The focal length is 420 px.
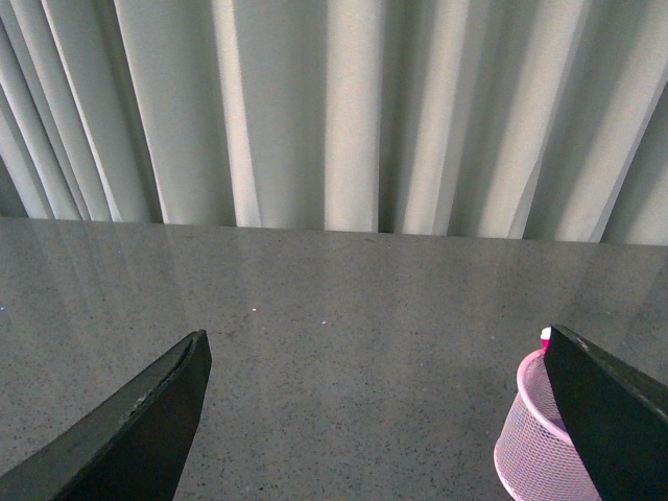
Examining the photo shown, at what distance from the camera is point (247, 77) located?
544 mm

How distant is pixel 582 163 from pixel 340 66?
39.3cm

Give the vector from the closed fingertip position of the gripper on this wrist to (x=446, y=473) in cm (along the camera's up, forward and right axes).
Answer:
(-15.4, 23.3, 8.2)

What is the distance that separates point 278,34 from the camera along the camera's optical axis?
1.752 feet

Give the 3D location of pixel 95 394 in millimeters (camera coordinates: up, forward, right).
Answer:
(-132, 396, -229)

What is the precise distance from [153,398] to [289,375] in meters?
0.36

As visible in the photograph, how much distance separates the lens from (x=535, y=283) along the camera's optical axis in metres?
0.57

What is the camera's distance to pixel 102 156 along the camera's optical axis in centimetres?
61.9

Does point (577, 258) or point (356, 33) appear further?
point (577, 258)

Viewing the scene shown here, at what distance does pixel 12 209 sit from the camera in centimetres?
72.4

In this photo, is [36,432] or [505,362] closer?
[36,432]

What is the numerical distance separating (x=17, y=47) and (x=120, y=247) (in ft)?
0.96

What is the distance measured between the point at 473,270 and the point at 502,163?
0.565ft

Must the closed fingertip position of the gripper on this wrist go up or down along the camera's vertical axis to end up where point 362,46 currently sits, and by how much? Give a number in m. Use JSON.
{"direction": "up", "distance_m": 0.287}

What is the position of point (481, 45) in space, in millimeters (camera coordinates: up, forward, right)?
(279, 546, 196)

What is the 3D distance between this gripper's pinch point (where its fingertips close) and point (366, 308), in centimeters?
41.4

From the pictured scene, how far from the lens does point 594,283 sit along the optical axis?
57.4cm

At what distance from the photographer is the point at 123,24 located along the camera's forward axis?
1.681 ft

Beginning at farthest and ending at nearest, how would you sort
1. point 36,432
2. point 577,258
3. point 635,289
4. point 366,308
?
point 577,258
point 635,289
point 366,308
point 36,432

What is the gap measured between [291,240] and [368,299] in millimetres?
186

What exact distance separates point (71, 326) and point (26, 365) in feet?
0.20

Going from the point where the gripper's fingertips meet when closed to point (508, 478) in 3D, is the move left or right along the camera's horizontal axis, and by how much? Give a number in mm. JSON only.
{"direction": "right", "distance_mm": 126}

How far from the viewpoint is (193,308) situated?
1.663 ft

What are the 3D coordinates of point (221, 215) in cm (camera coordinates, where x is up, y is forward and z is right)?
(7.0, 71.5, -19.3)

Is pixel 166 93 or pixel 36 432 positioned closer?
pixel 36 432

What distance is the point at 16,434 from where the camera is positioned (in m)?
0.36

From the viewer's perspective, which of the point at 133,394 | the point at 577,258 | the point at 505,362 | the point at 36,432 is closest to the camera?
the point at 133,394
